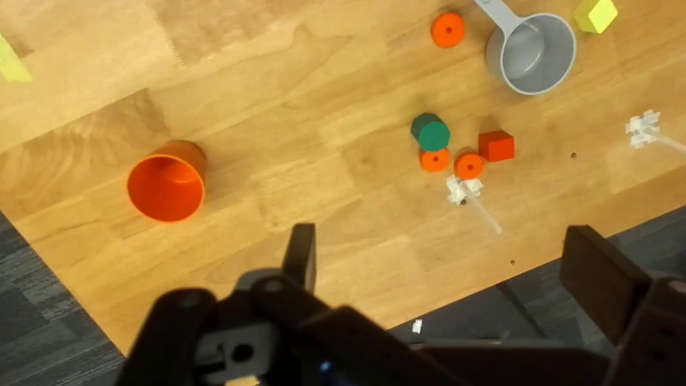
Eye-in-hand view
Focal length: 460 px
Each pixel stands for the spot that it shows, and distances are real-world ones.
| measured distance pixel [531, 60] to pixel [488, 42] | 6.2 cm |
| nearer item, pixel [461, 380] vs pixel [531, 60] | Pixel [461, 380] |
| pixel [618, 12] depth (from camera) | 54.3 cm |
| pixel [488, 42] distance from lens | 53.3 cm |
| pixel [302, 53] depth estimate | 52.1 cm |
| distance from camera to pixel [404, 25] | 52.1 cm |
